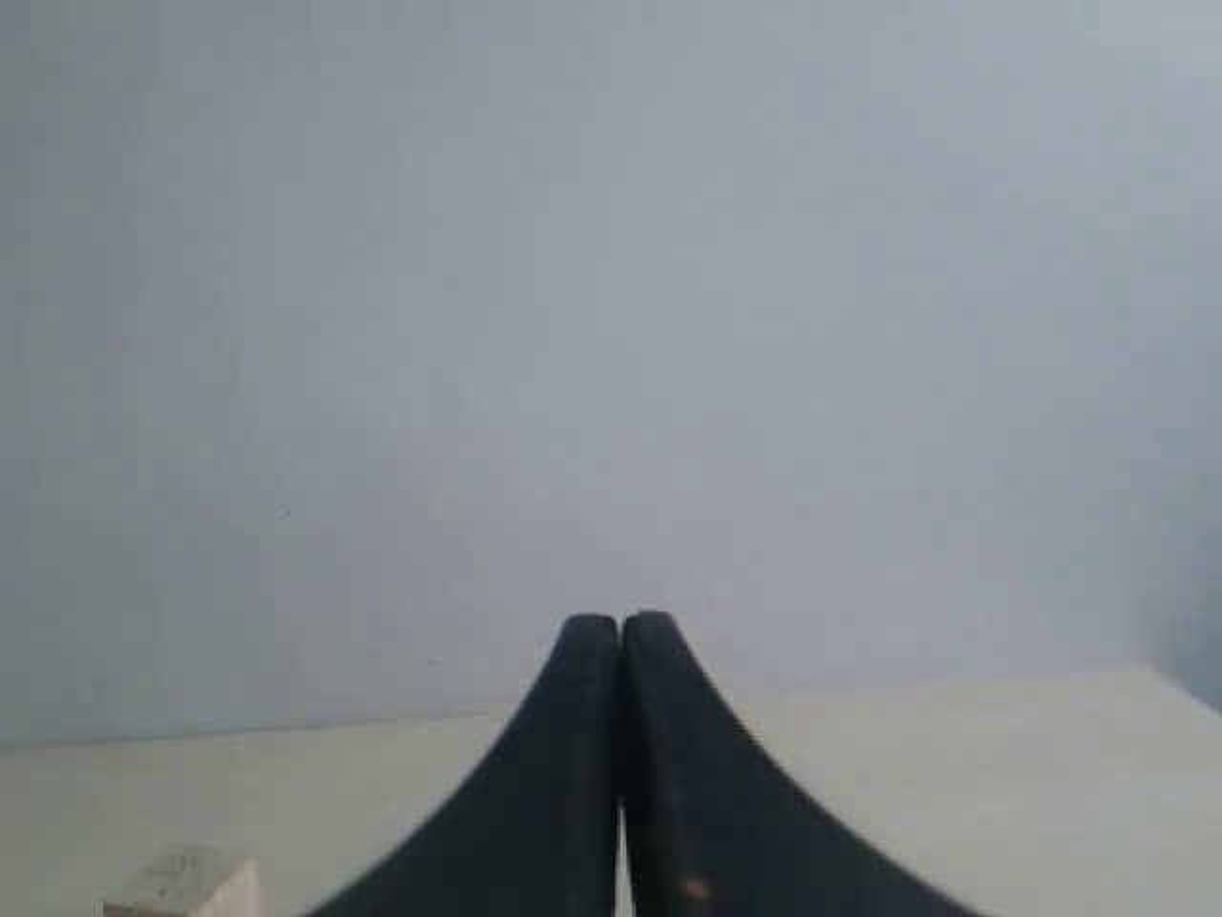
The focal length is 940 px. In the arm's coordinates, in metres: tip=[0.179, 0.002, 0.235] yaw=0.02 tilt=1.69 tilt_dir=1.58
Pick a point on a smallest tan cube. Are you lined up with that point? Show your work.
Smallest tan cube: pixel (193, 879)
Spot straight below the gripper: below the image
Gap right in the image ≈ -0.210 m
Gap up in the image ≈ 0.291 m
Image right, in the arm's axes = (cos(yaw), sin(yaw)) = (cos(0.02), sin(0.02)) = (1.000, 0.020)
Image up, in the arm's axes = (-sin(yaw), cos(yaw)) = (-0.020, 1.000)
Move = gap right × image right + gap up × image up = -0.210 × (1.000, 0.020) + 0.291 × (-0.020, 1.000) = (-0.216, 0.287) m
Goal = tip + move = (0.179, 0.002) + (-0.216, 0.287) = (-0.037, 0.289) m
Distance to move = √((-0.216)² + 0.287²) = 0.359 m
Lined up (within 0.02 m)? 0.359 ≥ 0.02, so no
